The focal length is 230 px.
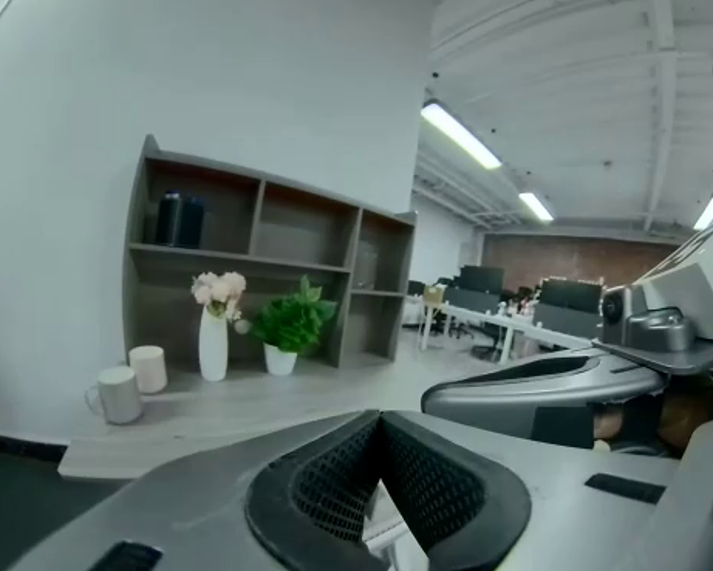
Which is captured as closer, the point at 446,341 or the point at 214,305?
the point at 214,305

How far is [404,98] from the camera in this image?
95.3cm

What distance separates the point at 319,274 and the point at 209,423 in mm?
547

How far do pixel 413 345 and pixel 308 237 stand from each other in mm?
3141

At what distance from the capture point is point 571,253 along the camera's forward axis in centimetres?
365.6

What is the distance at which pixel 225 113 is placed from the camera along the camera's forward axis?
0.61m

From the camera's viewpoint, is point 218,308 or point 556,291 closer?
point 218,308

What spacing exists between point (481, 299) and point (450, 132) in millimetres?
1926

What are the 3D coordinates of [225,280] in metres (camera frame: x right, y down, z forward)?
(-0.323, -0.014, 0.538)

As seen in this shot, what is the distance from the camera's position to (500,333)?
10.520 feet

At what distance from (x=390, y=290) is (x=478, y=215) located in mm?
4722

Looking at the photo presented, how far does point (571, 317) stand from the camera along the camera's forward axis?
1.73 meters

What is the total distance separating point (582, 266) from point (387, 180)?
4991mm

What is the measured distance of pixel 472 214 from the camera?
468.9 cm

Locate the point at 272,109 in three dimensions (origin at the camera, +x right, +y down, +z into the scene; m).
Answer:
(-0.291, -0.604, 0.682)

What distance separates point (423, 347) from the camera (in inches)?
133.03

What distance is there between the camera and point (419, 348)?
133.94 inches

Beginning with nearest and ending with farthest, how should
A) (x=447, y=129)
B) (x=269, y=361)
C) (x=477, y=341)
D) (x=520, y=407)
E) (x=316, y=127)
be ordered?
(x=520, y=407) → (x=269, y=361) → (x=316, y=127) → (x=447, y=129) → (x=477, y=341)

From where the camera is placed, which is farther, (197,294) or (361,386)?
(361,386)

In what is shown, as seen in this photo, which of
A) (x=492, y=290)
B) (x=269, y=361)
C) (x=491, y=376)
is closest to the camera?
(x=491, y=376)

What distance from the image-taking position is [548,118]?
1.67m

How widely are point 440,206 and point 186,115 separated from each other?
16.139ft

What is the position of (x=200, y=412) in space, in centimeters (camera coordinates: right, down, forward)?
(-35.3, 27.8, 43.1)
